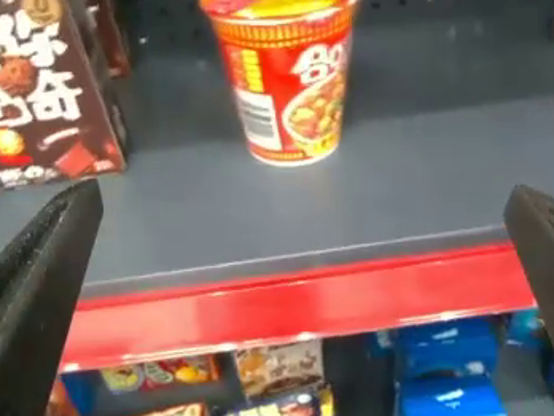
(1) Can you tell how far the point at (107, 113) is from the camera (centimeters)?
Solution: Approximately 33.4 cm.
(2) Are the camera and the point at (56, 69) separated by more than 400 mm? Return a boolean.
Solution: false
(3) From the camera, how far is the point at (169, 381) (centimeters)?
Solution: Depth: 66.4 cm.
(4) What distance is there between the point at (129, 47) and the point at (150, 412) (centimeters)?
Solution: Close to 43.5 cm.
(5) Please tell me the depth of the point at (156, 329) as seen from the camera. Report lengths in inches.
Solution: 11.3 in, roughly.
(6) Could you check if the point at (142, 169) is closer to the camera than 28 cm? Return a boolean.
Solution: false
